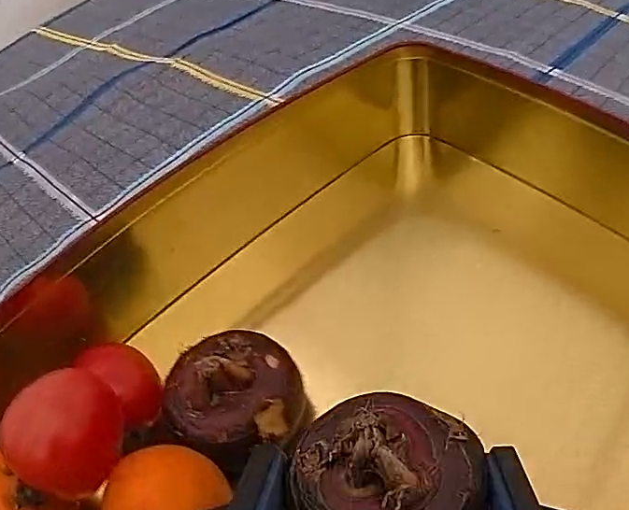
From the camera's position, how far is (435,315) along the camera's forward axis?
0.187 m

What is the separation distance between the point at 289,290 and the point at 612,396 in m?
0.115

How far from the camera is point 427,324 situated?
0.606 feet

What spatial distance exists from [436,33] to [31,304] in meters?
0.274

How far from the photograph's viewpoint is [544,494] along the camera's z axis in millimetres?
140

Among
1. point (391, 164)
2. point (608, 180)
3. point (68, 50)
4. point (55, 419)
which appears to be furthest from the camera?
point (68, 50)

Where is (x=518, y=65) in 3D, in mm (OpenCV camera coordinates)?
(109, -107, 291)

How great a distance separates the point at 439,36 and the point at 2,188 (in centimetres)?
26.6

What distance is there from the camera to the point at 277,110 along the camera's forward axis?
194 millimetres

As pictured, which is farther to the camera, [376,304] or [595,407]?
[376,304]

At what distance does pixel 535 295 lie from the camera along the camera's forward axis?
18.6 centimetres

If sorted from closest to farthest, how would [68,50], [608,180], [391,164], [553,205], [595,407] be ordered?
1. [595,407]
2. [608,180]
3. [553,205]
4. [391,164]
5. [68,50]

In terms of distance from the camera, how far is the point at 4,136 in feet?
1.076

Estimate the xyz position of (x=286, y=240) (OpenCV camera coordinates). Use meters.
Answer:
(-0.011, -0.006, 0.219)

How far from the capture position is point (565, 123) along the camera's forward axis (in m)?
0.188

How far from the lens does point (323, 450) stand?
0.345 ft

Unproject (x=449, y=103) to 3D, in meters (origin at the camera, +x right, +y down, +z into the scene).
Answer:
(0.053, -0.062, 0.223)

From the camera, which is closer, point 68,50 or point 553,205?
point 553,205

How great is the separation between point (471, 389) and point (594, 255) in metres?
0.073

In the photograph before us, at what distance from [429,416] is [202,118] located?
23.0cm

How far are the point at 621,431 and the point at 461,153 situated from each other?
0.131m

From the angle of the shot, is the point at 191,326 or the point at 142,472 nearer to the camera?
the point at 142,472

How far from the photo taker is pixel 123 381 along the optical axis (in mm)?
158
